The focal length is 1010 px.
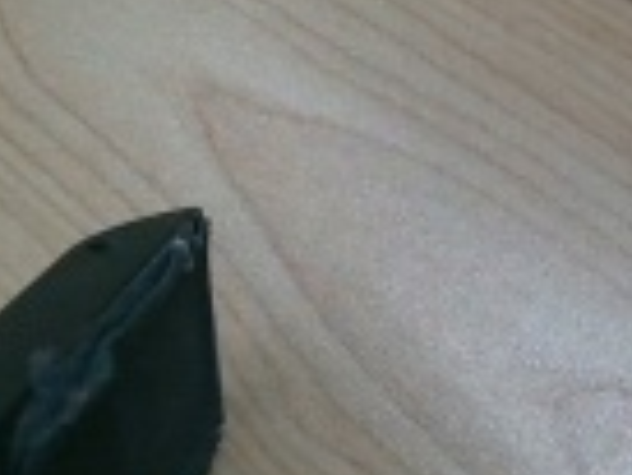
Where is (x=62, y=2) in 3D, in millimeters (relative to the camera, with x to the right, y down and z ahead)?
(-32, -31, 138)

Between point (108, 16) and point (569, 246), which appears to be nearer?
point (569, 246)

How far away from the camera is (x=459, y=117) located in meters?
0.119

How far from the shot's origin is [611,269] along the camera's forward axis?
0.349 ft

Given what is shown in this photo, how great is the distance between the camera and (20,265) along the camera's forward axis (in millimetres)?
121

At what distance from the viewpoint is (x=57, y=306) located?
78 millimetres

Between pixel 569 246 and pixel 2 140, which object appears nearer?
pixel 569 246

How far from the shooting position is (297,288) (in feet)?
0.370

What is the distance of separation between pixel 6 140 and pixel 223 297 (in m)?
0.035

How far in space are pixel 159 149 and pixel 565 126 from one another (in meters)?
0.048

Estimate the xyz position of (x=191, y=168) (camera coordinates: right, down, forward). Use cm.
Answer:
(-1.4, -0.8, 12.2)

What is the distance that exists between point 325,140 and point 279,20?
0.020 meters

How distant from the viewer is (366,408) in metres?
0.105

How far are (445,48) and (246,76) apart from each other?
25 millimetres

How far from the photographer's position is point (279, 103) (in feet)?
0.409

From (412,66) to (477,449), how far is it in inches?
1.90

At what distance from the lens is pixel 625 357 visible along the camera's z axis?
10.2 centimetres

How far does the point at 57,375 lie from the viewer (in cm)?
7.0

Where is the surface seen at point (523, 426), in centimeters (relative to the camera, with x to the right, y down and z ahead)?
(2.1, 1.9, 10.1)

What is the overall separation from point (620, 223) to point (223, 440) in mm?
48
